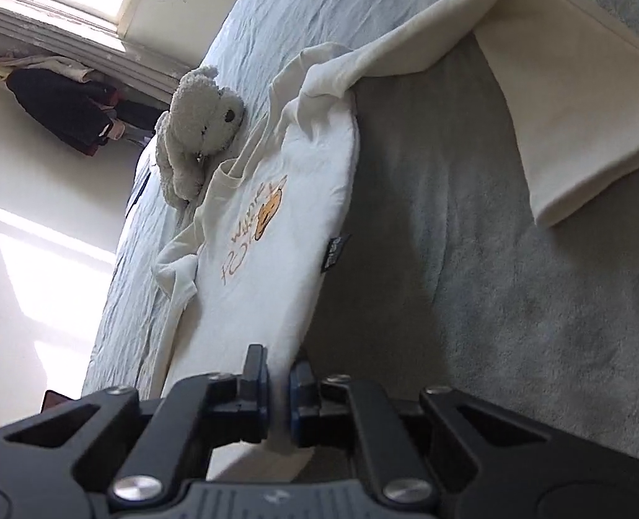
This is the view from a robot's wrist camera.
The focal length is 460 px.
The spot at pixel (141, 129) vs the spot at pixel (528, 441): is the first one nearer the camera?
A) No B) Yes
A
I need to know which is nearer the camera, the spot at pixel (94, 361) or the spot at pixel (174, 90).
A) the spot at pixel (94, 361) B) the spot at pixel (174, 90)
A
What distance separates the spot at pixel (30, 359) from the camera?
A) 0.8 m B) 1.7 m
B
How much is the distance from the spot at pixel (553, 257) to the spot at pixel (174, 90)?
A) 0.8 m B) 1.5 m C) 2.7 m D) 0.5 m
C
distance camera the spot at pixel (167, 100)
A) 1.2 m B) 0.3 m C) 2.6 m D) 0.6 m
C
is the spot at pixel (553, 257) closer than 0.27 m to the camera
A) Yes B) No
A
